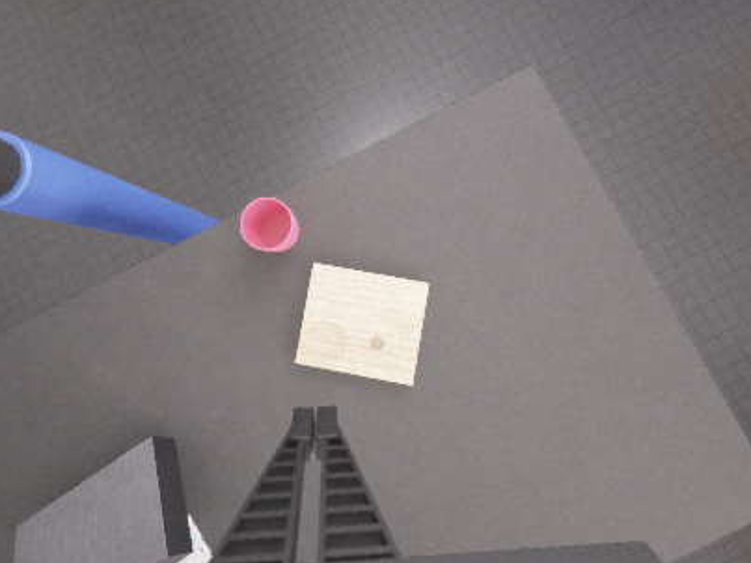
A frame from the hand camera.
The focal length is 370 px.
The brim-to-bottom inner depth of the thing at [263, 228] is 0.05 m.
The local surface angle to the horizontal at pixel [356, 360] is 0°.
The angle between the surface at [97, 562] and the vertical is 58°.
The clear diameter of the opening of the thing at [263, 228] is 0.05 m.
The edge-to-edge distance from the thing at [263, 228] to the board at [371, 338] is 0.03 m.
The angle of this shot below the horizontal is 89°.
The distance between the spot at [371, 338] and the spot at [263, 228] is 0.17 m.
